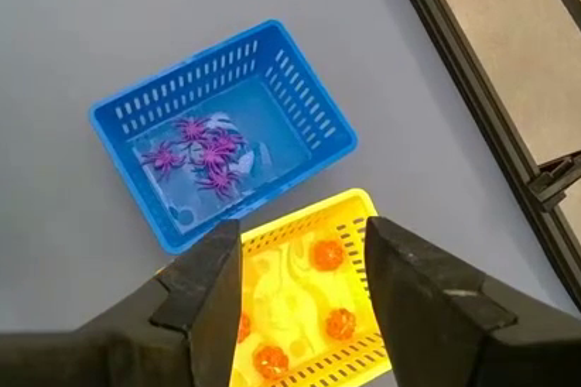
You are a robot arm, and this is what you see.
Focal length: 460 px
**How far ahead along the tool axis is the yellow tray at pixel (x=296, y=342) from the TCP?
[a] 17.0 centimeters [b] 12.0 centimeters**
a

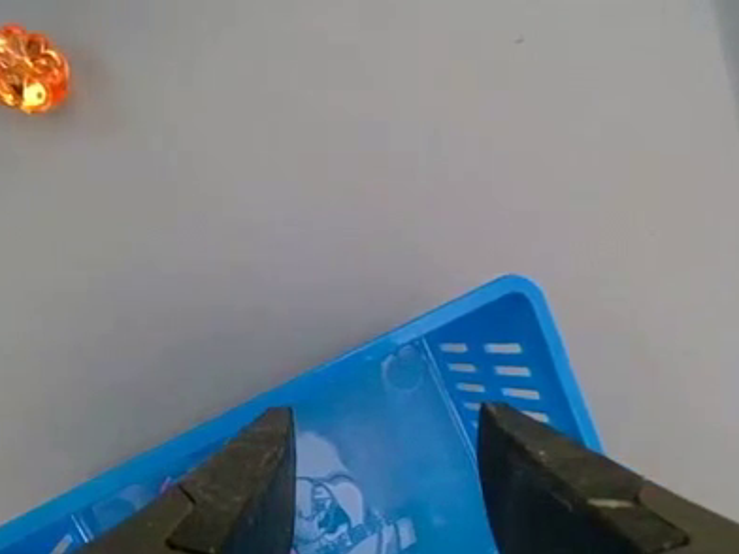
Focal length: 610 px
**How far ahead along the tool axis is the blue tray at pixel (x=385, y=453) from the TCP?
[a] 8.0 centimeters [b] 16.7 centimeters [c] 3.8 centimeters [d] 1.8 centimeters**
a

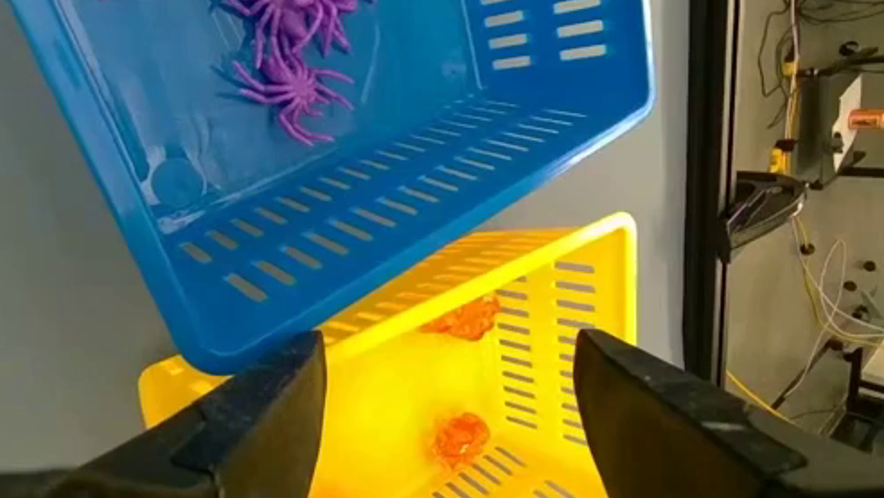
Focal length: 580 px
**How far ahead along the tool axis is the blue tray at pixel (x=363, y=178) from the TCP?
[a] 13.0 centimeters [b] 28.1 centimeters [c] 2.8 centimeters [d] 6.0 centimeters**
d

